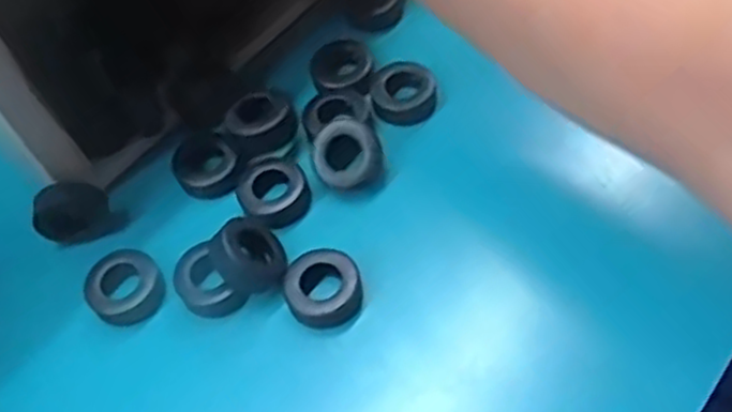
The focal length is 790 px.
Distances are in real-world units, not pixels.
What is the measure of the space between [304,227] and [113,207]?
10.9cm

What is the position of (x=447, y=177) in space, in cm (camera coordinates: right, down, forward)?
(4.4, -1.6, 43.1)

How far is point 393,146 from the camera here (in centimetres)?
43.8

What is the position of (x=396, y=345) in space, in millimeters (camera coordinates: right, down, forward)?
(14, 65, 371)

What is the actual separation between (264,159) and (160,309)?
0.099 m

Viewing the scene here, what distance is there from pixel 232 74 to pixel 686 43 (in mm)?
279

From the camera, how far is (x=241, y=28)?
1.586ft

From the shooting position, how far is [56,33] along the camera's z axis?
1.450 ft

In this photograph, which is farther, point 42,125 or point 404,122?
point 404,122

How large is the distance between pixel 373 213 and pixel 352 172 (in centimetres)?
2.5

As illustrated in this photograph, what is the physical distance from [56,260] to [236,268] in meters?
0.115

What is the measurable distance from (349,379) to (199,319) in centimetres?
8.4

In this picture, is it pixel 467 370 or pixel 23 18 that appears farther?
pixel 23 18

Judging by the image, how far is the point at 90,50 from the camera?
453mm

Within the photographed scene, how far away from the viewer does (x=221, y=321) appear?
395 millimetres

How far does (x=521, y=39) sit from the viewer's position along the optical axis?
33.7 centimetres

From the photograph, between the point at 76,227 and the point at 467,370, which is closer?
the point at 467,370

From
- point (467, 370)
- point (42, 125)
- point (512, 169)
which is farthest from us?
point (512, 169)

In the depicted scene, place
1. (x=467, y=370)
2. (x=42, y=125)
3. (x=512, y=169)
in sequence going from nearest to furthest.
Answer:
1. (x=467, y=370)
2. (x=42, y=125)
3. (x=512, y=169)

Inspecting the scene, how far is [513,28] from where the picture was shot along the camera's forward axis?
1.104 feet

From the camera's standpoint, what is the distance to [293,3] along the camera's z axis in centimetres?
48.5

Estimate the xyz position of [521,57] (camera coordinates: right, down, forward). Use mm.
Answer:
(67, -65, 344)

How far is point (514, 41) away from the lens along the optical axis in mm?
341
